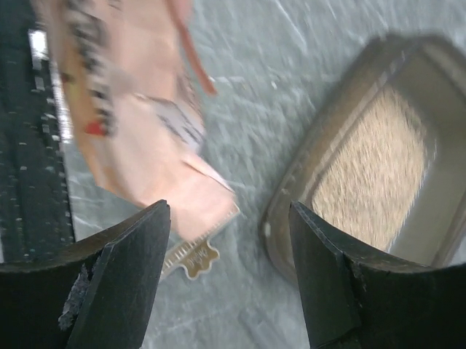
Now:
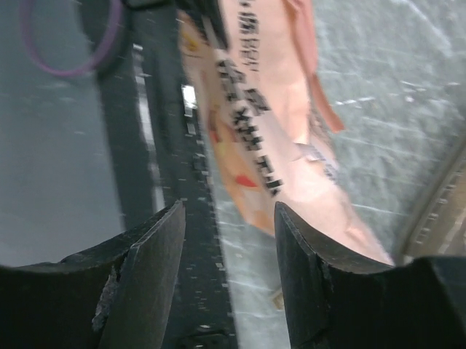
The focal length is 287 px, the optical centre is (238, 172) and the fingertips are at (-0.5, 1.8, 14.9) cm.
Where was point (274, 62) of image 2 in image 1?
[139, 3]
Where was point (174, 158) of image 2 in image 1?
[13, 116]
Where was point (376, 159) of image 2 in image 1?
[244, 137]
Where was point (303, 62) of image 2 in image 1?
[173, 12]
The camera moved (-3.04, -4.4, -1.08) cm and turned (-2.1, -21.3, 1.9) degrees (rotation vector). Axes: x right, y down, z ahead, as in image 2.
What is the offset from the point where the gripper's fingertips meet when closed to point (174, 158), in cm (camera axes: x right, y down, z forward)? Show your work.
Match in image 1: (13, 116)
Lens distortion: small
With the camera's turn undone = (13, 116) rotated by (2.1, 21.3, -1.9) degrees = (149, 121)
Shift in y = 121 - 158 = -37 px
Pixels from centre = 121 - 172 = -51 px
Depth = (focal length · move down - pixels from centre · move ahead) / shift = (287 · (-4.4) - (-51) · (-1.08)) / (-37) = (-1262.8 - 55.08) / (-37) = -1317.88 / (-37) = 35.6 cm
Right of the camera = (x - centre x) · depth / focal length = (174 - 238) · 35.6 / 287 = -7.9 cm
Down from the camera = (y - centre y) · depth / focal length = (158 - 172) · 35.6 / 287 = -1.7 cm
From the fingertips = (right, down, depth) - fingertips = (-7.9, -1.7, 35.6) - (-0.5, 1.8, 14.9) = (-7.4, -3.5, 20.7) cm
If I closed now, would that point be between the fingertips? no
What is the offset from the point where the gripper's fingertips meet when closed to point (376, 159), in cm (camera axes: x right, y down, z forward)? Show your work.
Match in image 1: (244, 137)
Lens distortion: small
With the camera's turn undone = (244, 137) rotated by (2.1, 21.3, -1.9) degrees = (356, 121)
Shift in y = 121 - 159 = -38 px
Pixels from centre = 121 - 172 = -51 px
Depth = (focal length · move down - pixels from centre · move ahead) / shift = (287 · (-4.4) - (-51) · (-1.08)) / (-38) = (-1262.8 - 55.08) / (-38) = -1317.88 / (-38) = 34.7 cm
Right of the camera ≈ 16.9 cm
Down from the camera ≈ -1.6 cm
From the fingertips = (right, down, depth) - fingertips = (16.9, -1.6, 34.7) - (-0.5, 1.8, 14.9) = (17.4, -3.4, 19.8) cm
If I closed now, would that point be between the fingertips? no
